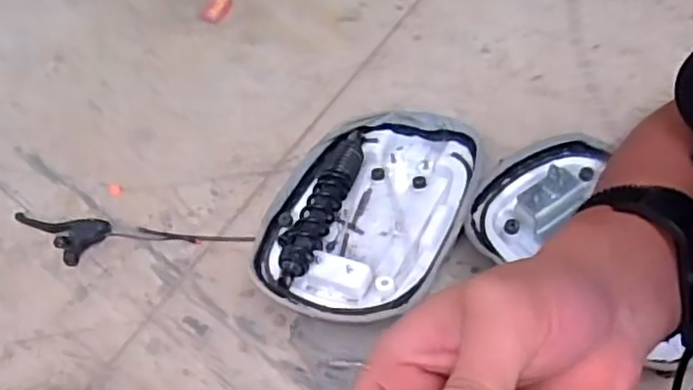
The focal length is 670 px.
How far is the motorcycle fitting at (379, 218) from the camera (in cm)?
92.9
